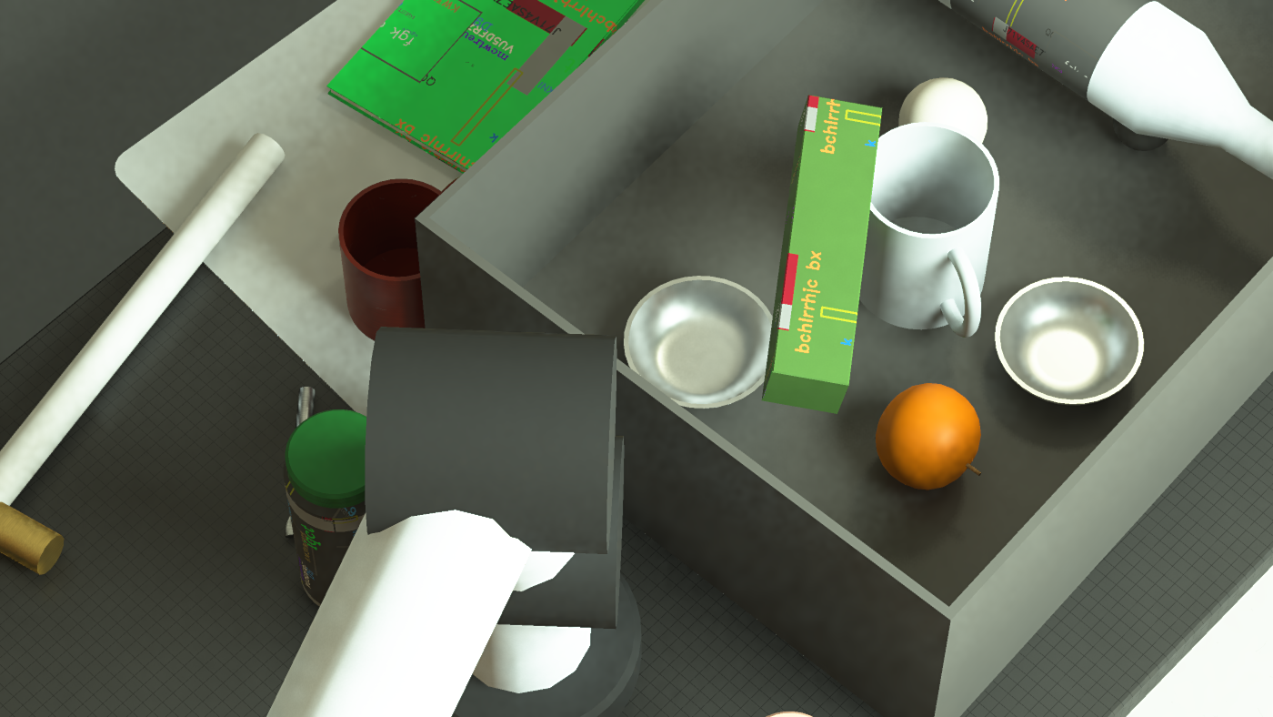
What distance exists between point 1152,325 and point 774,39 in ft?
1.044

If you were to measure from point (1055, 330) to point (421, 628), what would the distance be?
2.147 feet

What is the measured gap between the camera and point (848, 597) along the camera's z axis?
2025mm

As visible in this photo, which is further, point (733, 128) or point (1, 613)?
point (733, 128)

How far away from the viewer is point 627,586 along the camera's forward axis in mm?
2117

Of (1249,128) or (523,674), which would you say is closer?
(523,674)

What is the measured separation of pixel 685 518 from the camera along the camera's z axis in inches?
83.12

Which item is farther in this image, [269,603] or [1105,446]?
[269,603]

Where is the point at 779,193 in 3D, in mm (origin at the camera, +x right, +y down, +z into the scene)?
(92, -106, 2296)

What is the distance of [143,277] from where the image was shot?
2.238 meters

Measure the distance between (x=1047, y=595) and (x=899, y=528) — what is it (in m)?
0.113

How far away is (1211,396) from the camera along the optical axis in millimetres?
2136

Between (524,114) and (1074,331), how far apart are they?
38.5cm

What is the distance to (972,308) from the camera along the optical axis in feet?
7.105

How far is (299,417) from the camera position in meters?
2.203

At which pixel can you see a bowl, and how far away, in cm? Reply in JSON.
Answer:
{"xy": [699, 340], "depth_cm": 223.4}

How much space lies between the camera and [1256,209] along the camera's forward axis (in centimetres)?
229.0

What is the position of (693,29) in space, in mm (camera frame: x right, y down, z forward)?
(36, -206, 2231)
